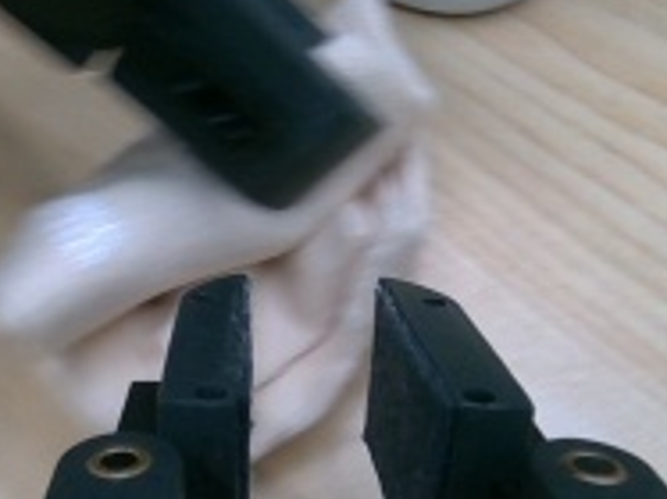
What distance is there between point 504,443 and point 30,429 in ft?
0.298

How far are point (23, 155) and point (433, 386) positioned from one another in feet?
0.405

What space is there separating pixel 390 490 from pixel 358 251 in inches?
2.25

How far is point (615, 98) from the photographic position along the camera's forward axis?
0.185 metres

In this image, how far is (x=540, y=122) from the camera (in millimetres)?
179

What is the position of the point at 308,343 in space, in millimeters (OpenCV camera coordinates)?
(-5, 17, 138)

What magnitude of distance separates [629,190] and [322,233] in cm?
7.2

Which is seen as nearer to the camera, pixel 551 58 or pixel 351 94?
pixel 351 94

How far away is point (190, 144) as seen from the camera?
11.8cm

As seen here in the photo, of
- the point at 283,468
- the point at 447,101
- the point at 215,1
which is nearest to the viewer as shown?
the point at 215,1

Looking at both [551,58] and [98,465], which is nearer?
[98,465]

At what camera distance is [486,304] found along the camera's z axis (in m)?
0.151

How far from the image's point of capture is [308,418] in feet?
0.435

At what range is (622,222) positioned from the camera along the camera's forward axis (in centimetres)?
16.4

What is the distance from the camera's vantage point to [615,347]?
0.148 m

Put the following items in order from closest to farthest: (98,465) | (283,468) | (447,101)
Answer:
(98,465) → (283,468) → (447,101)

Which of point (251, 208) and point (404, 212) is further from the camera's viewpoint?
point (404, 212)

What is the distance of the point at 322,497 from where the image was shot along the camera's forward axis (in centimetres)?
12.7

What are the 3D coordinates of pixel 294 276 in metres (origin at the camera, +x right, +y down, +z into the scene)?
(-0.007, 0.005, 0.137)

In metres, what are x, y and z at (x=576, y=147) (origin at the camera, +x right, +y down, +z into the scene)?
(0.051, -0.021, 0.176)

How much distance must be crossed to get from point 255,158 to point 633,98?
104mm

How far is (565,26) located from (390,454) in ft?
0.463

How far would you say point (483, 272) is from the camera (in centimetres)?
15.6
